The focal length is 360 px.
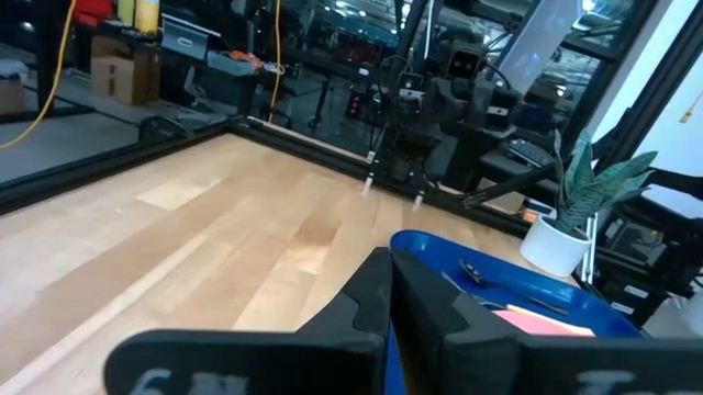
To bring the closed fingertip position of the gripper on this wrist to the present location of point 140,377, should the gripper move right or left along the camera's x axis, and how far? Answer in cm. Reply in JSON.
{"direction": "left", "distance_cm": 3.3}

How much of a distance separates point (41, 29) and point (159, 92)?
1.11 m

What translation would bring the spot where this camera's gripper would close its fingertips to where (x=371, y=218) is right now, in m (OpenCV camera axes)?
(0.018, 0.010, 0.477)

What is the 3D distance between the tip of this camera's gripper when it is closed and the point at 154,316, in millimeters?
250

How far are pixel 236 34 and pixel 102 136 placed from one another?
123.2 centimetres

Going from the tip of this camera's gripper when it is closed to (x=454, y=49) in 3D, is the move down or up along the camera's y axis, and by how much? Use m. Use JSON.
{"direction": "up", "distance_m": 0.256}

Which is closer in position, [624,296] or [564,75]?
[624,296]

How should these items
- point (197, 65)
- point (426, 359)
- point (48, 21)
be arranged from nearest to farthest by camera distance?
point (426, 359) → point (197, 65) → point (48, 21)

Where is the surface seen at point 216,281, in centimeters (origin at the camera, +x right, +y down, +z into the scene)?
(-13.1, 7.7, 33.8)

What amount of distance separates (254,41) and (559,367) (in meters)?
3.41

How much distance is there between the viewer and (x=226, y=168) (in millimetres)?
574

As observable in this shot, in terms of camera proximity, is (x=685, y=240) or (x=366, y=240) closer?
(x=366, y=240)

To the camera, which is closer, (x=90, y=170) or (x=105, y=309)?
(x=105, y=309)

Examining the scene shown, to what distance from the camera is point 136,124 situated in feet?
8.93

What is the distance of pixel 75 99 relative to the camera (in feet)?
9.15

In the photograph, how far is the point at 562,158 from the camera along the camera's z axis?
2.091 ft

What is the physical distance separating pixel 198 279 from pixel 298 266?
4.32 inches

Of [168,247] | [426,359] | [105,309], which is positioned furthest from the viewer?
[168,247]

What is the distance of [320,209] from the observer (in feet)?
1.82

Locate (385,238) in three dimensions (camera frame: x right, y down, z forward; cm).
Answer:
(4.6, 5.6, 53.6)

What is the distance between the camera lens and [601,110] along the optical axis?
307.9cm

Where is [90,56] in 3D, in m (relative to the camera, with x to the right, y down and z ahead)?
(-2.311, -1.268, 3.078)

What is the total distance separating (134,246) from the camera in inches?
13.54

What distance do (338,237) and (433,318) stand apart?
43.3 cm

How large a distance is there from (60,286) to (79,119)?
2906mm

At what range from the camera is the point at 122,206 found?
392 mm

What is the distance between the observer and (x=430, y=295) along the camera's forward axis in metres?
0.07
